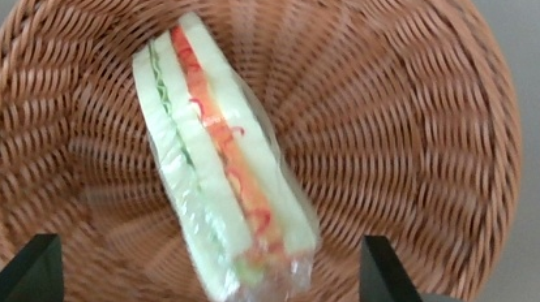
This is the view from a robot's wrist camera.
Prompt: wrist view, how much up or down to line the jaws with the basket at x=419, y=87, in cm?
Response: 2.7 centimetres up.

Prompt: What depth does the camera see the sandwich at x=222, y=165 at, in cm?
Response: Approx. 22.1 centimetres.

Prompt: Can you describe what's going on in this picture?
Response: A wrapped sandwich with white bread and red and green fillings lies in a round, brown woven basket. Two dark gripper fingers reach in from the bottom edge, and a plain grey surface shows at the corners.

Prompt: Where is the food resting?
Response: Inside the basket

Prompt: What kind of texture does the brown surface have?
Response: A woven, wicker-like texture

